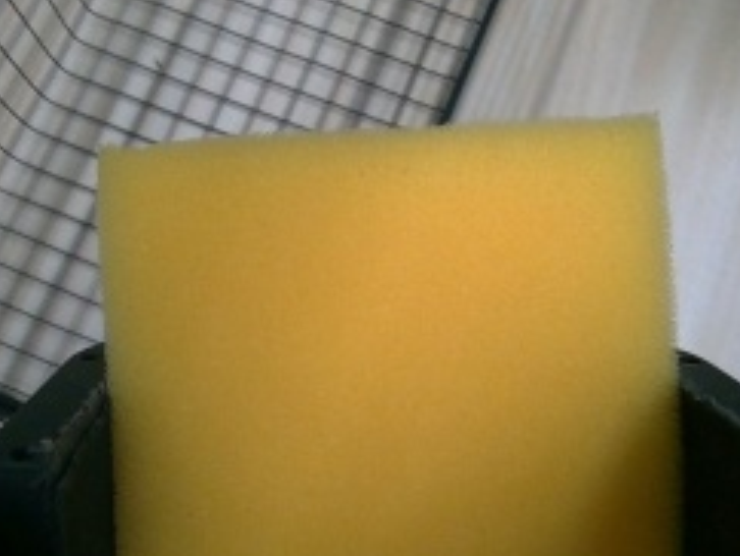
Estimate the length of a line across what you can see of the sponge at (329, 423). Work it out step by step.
Physical size ≈ 6.9 cm
Edge pixels: (114, 434), (673, 407)
Apparent size = √((673 - 114)² + (434 - 407)²) = 560 px
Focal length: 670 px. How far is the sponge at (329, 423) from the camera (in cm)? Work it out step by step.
Distance = focal length · physical size / apparent size = 670 · 6.9 / 560 = 8.3 cm
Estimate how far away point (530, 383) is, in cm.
7.9
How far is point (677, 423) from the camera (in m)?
0.082
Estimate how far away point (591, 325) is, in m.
0.079
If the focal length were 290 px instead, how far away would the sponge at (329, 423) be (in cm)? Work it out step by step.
Distance = focal length · physical size / apparent size = 290 · 6.9 / 560 = 3.6 cm
